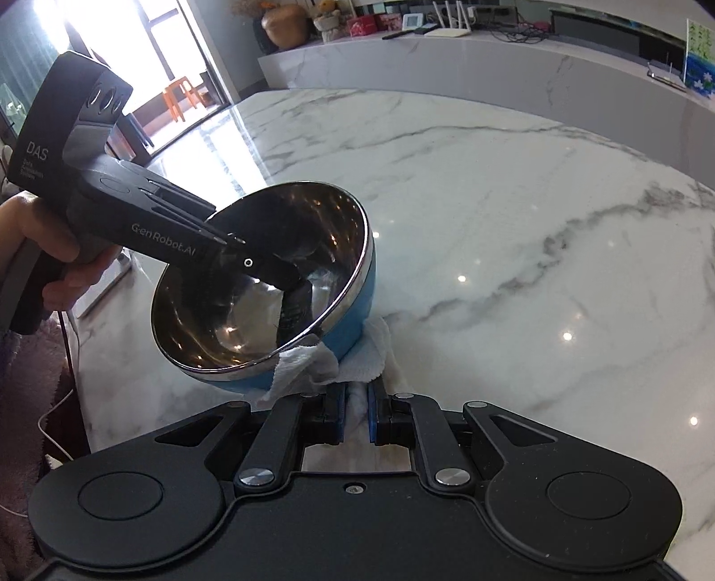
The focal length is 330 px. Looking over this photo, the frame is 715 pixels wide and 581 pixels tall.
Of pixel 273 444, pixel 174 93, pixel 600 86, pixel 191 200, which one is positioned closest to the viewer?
pixel 273 444

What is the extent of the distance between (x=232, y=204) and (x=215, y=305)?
0.199ft

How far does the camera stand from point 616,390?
13.7 centimetres

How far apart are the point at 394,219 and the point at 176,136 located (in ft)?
8.921

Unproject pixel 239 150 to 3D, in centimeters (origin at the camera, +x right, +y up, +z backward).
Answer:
(-17.6, 22.7, -45.0)

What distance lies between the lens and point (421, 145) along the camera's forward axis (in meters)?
0.321

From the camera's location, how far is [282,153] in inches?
15.55

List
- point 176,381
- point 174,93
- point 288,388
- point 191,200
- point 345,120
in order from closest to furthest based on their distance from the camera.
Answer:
point 288,388 → point 191,200 → point 176,381 → point 345,120 → point 174,93

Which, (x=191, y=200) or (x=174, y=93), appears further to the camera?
(x=174, y=93)

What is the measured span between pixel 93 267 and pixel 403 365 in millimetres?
197

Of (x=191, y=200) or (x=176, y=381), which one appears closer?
(x=191, y=200)

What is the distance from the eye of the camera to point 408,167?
300 millimetres

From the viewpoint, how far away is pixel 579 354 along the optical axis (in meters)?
0.156

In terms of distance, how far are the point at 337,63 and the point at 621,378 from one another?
2.026 m

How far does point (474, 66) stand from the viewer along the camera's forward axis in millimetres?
1072

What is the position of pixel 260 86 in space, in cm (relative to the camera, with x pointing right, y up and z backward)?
(-76.7, 172.7, -221.9)

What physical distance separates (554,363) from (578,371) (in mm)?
16

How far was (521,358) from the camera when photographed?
167mm

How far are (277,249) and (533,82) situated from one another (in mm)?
1315

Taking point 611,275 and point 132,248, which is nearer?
point 132,248

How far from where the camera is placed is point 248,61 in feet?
6.641

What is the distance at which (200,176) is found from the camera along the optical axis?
1.434 ft

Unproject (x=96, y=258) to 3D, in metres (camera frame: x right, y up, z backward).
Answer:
(-0.158, 0.026, -0.158)
